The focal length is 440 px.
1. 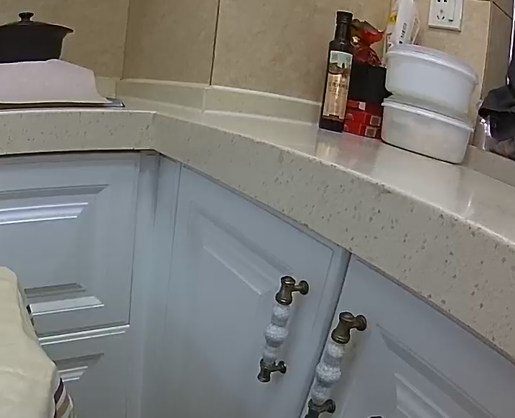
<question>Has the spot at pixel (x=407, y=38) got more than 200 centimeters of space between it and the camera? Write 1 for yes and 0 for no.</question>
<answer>0</answer>
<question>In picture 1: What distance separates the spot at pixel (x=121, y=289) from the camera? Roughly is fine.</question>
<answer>about 72 centimeters</answer>
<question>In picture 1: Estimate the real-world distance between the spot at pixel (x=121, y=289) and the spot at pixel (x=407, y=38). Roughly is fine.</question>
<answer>about 77 centimeters</answer>
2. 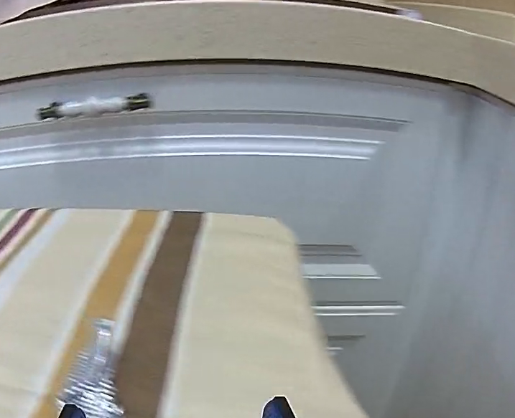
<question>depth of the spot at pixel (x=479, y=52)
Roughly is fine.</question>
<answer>about 41 centimeters</answer>
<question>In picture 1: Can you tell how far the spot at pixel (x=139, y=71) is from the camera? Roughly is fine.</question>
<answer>about 104 centimeters</answer>
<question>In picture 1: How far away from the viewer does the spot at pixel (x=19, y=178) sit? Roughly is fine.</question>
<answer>about 56 centimeters</answer>
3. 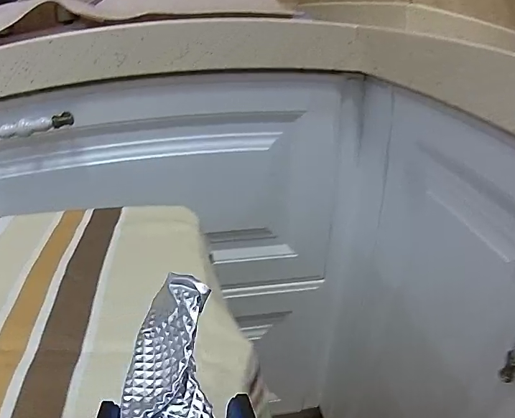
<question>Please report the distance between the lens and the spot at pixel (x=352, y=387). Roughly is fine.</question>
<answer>about 67 centimeters</answer>
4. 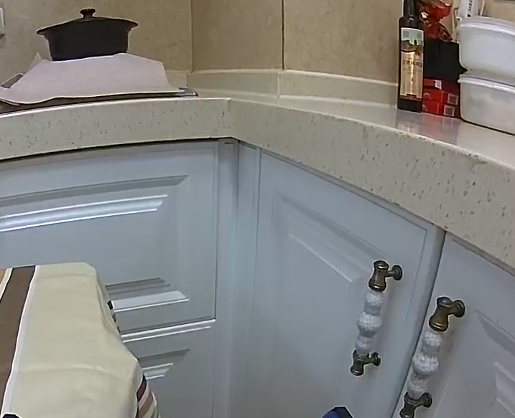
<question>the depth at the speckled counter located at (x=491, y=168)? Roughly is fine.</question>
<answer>about 26 centimeters</answer>
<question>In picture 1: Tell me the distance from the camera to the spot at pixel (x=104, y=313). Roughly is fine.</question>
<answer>about 72 centimeters</answer>
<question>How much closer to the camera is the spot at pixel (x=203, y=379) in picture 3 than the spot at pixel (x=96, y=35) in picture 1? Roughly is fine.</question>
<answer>86 centimeters</answer>
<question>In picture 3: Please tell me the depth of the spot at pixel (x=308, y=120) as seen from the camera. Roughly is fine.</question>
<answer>about 57 centimeters</answer>
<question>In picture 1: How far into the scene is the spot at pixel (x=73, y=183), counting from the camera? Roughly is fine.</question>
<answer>about 62 centimeters</answer>
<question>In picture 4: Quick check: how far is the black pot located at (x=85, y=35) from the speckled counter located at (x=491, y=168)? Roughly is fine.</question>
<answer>about 75 centimeters</answer>
